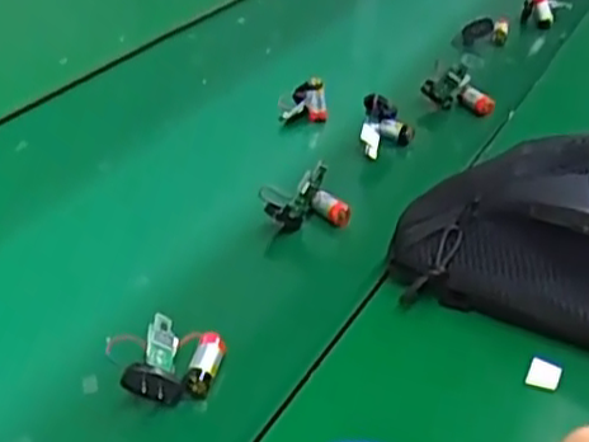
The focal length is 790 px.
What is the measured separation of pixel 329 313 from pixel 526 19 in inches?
20.44

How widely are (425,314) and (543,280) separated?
0.240 feet

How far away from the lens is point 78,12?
112.2cm

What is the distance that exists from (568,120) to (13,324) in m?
0.54

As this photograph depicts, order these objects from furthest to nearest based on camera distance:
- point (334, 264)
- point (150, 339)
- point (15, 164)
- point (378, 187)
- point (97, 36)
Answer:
point (97, 36) → point (378, 187) → point (15, 164) → point (334, 264) → point (150, 339)

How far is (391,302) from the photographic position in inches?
19.51

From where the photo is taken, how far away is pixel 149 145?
27.29 inches

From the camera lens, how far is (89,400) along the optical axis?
16.97 inches

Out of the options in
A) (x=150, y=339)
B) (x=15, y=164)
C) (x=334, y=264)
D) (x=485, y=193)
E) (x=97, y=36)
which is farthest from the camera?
(x=97, y=36)

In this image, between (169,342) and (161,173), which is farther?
(161,173)

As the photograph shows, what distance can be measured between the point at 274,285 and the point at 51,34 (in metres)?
0.72

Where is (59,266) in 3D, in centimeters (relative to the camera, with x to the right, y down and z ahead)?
(-17.1, 3.3, 56.8)

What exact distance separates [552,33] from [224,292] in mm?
563

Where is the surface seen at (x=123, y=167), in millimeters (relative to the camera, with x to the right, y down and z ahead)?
(-142, -45, 655)

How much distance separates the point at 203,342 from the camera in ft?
1.48

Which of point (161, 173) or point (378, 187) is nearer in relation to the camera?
point (161, 173)

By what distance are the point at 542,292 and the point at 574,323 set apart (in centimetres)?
2.3

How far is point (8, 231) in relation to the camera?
590 millimetres

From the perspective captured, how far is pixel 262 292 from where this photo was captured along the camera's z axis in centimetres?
58.7

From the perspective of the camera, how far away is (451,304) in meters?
0.49

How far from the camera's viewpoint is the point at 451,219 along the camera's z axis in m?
0.50

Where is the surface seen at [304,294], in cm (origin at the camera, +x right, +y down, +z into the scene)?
(0.7, 5.4, 58.5)
